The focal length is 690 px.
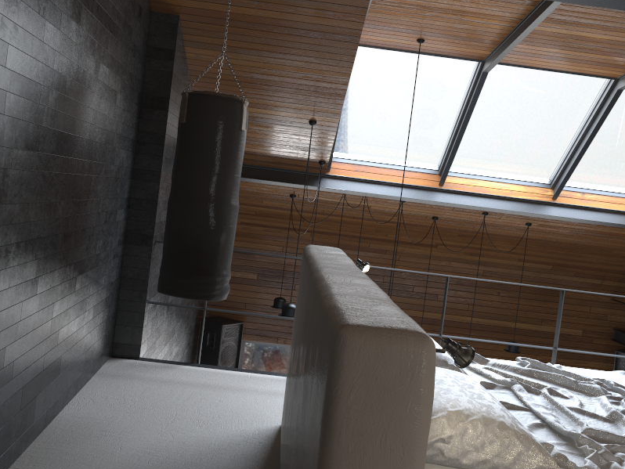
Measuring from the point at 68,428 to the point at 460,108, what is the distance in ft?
16.4

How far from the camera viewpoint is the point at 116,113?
4.43 meters

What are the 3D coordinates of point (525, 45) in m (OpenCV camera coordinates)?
(1.87, -1.66, 6.07)

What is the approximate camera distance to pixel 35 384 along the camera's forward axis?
343 cm

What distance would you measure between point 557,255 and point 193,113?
691cm

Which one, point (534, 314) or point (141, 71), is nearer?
point (141, 71)

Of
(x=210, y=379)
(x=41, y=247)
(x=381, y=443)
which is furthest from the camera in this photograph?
(x=210, y=379)

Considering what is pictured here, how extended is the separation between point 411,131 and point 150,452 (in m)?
4.91

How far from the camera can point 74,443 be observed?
356cm

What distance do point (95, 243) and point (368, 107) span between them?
3.79m

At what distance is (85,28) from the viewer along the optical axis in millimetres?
3504

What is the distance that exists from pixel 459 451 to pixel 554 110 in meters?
5.77

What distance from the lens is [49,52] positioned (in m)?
3.00

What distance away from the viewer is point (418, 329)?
5.48 ft

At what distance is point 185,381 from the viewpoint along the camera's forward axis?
4.88m

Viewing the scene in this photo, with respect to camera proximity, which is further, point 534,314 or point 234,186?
point 534,314

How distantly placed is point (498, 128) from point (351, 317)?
20.1 feet

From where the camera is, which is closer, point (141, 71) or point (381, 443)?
point (381, 443)

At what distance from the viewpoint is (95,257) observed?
4355mm

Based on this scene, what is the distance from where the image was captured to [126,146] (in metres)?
4.88

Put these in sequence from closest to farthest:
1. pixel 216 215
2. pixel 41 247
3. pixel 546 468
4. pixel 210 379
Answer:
1. pixel 546 468
2. pixel 41 247
3. pixel 216 215
4. pixel 210 379

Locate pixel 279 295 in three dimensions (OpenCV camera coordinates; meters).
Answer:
(-0.48, 0.88, 10.02)

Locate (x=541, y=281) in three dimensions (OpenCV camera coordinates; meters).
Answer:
(3.33, 0.68, 10.14)
